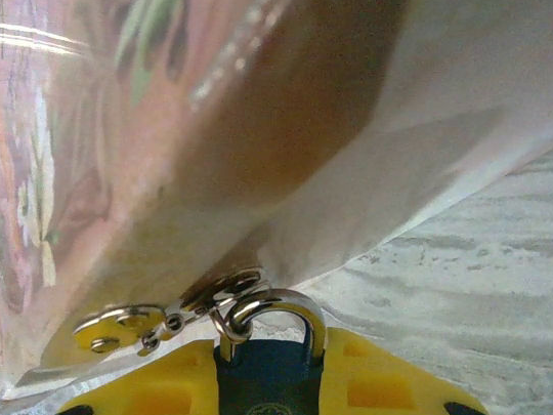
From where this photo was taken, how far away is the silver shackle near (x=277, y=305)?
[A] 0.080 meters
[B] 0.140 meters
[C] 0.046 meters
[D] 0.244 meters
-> [A]
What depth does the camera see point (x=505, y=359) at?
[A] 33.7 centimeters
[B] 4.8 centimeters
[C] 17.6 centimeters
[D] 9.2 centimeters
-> [D]
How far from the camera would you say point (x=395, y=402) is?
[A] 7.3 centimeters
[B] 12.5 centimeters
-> [A]
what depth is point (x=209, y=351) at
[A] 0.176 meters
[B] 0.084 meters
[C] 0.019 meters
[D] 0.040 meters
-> [B]
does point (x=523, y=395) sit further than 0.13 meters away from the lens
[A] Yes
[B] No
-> [B]
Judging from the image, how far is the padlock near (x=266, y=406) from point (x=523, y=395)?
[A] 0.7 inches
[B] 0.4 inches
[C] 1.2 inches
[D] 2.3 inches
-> [D]
